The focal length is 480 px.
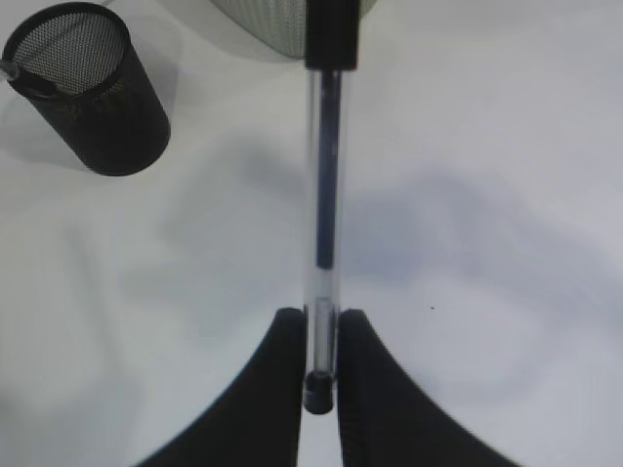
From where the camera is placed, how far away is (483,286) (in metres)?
0.363

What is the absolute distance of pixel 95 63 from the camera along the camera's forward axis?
0.375m

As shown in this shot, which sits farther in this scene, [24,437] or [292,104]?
[292,104]

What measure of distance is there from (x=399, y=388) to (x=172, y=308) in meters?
0.299

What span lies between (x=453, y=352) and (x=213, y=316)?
0.574ft

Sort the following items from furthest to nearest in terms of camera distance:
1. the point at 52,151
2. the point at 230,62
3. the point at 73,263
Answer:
1. the point at 230,62
2. the point at 52,151
3. the point at 73,263

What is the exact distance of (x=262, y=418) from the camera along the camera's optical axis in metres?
0.074

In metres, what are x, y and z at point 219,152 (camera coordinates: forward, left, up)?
(0.404, 0.078, 0.068)

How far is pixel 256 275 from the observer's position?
1.200 feet

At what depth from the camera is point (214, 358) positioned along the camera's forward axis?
34.4 cm

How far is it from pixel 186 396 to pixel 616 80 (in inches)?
17.55

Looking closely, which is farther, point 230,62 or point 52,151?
point 230,62

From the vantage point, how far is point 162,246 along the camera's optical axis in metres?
0.374

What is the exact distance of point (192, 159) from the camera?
1.318 feet

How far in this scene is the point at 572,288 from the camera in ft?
1.190

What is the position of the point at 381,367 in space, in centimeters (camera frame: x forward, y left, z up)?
(9.0, -1.3, -2.5)

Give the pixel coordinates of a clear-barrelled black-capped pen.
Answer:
(325, 194)

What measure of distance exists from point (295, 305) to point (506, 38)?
0.317 meters
